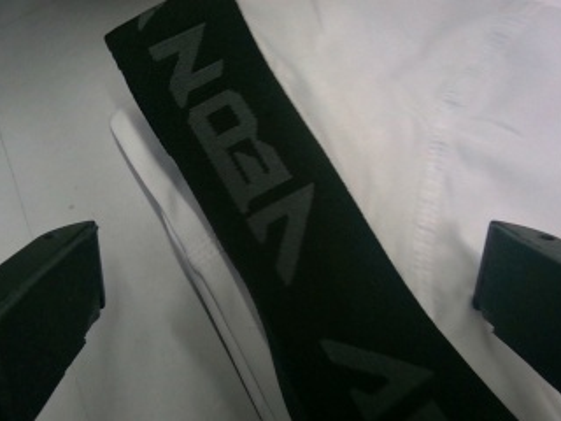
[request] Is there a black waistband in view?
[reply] Yes
